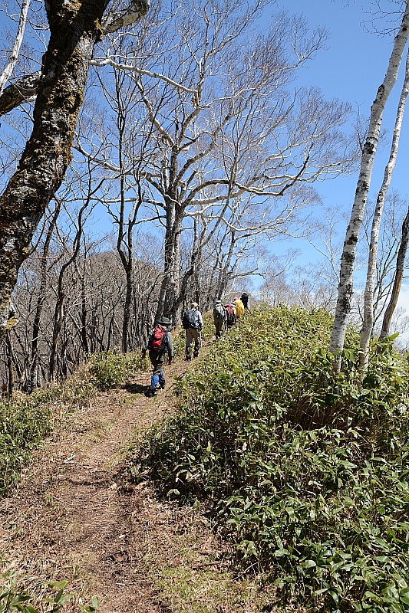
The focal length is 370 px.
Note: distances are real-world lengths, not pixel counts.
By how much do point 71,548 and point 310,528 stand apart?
8.21ft

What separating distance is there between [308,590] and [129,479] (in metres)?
2.80

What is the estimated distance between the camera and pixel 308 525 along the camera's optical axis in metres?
3.39

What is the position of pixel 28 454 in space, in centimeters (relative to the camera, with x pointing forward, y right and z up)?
(582, -280, -236)

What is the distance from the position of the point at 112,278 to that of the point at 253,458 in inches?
875

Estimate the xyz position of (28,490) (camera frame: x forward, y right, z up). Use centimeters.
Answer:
(501, -241, -253)

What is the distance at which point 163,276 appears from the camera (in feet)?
51.2

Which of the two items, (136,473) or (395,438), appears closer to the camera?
(395,438)

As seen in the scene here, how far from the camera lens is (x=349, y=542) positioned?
323cm

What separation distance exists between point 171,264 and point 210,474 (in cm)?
1078

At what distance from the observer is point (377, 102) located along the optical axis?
17.0 feet

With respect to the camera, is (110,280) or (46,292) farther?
(110,280)

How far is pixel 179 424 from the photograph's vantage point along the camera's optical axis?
18.0 feet

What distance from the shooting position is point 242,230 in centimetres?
1723

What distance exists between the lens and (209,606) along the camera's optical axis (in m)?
3.10

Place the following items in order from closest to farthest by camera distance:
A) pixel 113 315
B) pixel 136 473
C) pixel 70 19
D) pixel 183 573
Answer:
pixel 70 19
pixel 183 573
pixel 136 473
pixel 113 315

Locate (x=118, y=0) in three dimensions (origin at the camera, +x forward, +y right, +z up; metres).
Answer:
(5.83, -1.37, 4.89)

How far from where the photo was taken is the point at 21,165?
2684mm

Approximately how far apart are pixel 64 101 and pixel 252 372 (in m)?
3.92

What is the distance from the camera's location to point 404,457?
4152 mm

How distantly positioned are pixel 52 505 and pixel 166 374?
20.0ft

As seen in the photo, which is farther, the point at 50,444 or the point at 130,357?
the point at 130,357

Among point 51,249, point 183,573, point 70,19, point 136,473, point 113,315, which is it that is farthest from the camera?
point 113,315
